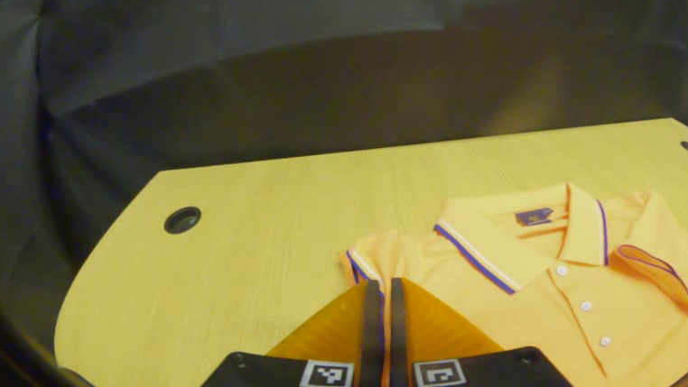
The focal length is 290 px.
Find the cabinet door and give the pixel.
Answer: not in frame
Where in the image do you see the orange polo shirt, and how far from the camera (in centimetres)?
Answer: <572, 303>, 14.1 cm
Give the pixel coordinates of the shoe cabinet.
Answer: not in this picture
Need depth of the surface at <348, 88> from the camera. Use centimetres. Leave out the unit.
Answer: 36.9
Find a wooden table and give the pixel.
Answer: <238, 257>
